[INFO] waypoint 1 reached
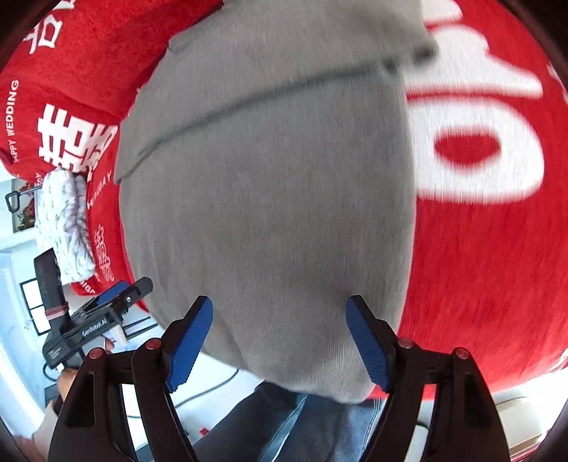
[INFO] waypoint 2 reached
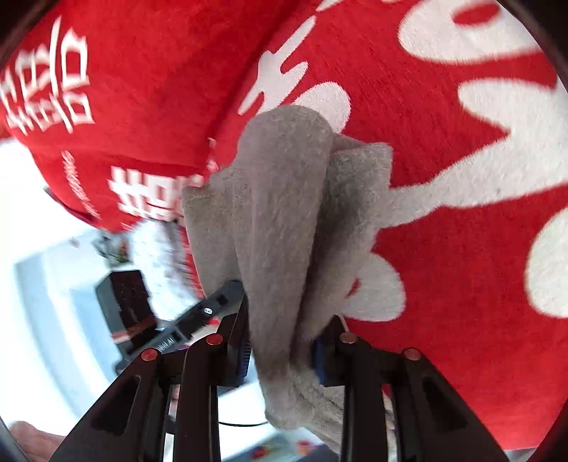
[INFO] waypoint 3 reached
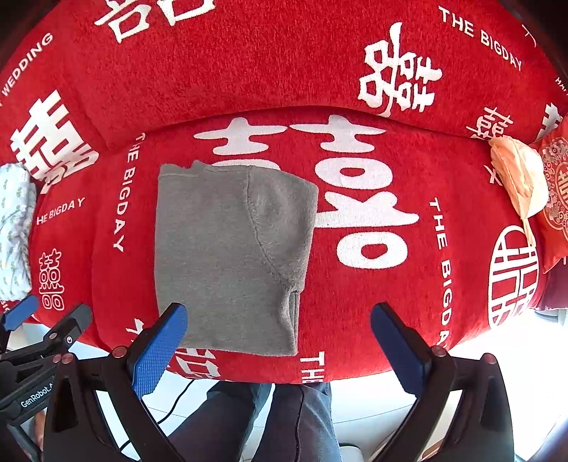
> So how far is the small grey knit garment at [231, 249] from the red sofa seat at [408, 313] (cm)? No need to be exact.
29 cm.
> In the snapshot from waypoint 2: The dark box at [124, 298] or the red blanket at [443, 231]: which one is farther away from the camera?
The dark box.
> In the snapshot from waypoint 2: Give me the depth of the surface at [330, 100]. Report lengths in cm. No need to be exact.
13 cm.
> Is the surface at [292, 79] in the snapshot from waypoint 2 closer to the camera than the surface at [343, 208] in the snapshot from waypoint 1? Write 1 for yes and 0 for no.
0
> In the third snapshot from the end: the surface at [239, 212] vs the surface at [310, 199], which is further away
The surface at [239, 212].
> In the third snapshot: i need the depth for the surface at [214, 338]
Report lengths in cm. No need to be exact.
27 cm.
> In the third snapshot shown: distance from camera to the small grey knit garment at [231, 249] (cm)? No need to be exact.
28 cm.
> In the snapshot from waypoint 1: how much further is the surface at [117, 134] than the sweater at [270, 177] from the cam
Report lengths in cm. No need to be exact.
27 cm.
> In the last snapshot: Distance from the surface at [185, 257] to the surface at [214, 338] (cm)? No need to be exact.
12 cm.
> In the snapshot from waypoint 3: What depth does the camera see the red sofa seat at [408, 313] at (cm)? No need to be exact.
30 cm.
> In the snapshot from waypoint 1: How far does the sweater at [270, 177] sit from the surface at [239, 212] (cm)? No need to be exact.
4 cm.
